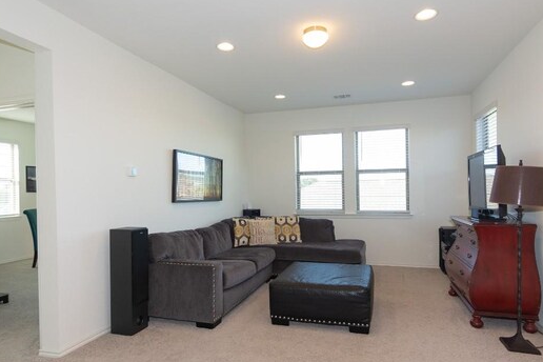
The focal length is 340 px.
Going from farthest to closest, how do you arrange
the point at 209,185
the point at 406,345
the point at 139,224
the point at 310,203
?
the point at 310,203 > the point at 209,185 > the point at 139,224 > the point at 406,345

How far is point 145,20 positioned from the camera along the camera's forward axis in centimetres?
291

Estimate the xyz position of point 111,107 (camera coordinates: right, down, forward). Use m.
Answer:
(-1.51, -0.69, 3.32)

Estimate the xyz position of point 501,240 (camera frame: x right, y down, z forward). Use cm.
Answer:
(197, 51, 288)

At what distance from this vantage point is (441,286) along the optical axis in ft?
14.1

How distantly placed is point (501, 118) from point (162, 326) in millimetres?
4195

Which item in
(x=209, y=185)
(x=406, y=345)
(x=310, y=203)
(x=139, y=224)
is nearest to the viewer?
(x=406, y=345)

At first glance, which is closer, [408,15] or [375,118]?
[408,15]

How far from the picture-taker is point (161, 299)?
10.7 ft

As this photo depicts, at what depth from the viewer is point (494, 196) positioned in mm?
2681

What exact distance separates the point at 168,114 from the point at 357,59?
2.29 metres

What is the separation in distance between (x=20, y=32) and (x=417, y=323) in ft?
13.0

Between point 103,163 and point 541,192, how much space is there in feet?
11.8

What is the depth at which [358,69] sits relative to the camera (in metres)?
4.06

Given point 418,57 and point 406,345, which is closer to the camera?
point 406,345

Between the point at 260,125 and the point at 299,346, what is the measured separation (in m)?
4.35

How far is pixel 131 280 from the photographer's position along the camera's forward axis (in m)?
3.09

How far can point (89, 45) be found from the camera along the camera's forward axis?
311 cm

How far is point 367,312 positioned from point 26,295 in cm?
417

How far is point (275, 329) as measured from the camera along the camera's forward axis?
308 centimetres

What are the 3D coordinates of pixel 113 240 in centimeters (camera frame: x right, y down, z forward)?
(-142, 54, 314)

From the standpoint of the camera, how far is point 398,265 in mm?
5473

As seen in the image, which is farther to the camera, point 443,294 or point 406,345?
point 443,294
